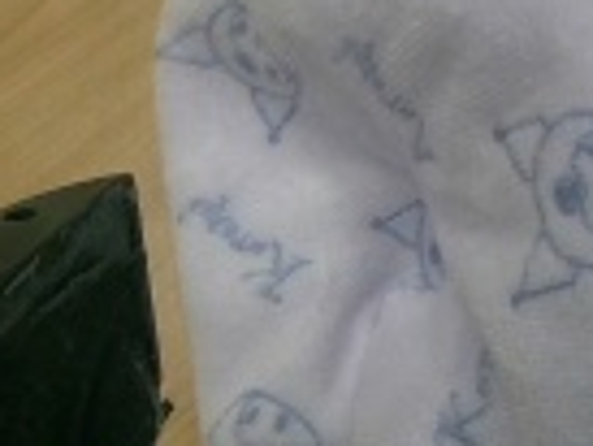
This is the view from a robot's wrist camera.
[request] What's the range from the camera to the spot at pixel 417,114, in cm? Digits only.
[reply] 14.4
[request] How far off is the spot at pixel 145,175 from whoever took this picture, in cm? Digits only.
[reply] 21.8
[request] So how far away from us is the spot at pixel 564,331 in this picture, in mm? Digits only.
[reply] 123
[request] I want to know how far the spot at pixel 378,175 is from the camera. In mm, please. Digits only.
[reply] 163
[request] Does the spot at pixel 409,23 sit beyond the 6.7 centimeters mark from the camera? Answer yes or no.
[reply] Yes
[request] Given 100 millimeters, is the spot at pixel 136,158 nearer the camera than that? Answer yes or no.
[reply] No
